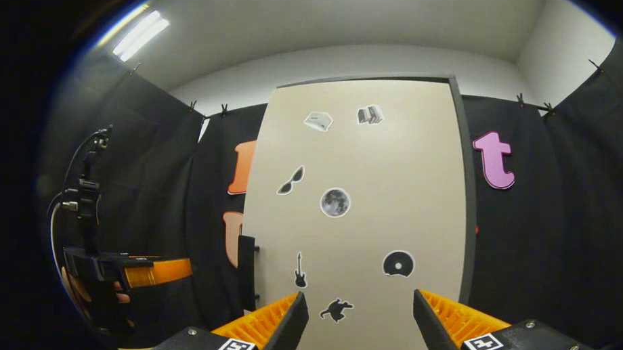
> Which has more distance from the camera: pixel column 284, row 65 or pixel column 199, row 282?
pixel column 284, row 65
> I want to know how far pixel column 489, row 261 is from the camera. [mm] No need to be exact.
560 mm
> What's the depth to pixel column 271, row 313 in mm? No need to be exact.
102 mm
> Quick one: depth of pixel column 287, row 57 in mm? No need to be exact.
1535 mm
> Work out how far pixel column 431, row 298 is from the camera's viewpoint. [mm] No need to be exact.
100 mm
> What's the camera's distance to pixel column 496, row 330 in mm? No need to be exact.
44 mm
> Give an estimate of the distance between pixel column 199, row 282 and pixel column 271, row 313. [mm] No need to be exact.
929 mm
